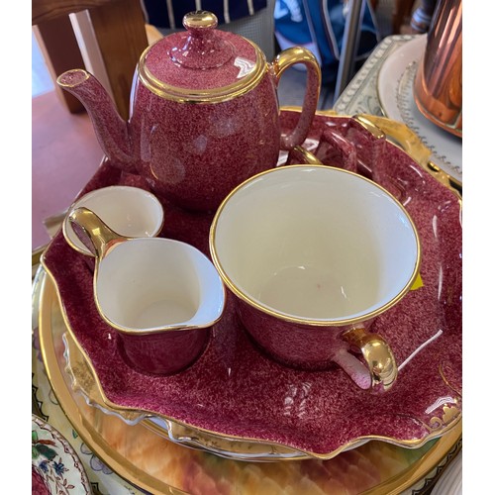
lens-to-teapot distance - 17 inches.
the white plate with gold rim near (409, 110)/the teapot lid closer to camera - The teapot lid.
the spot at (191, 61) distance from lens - 17 inches.
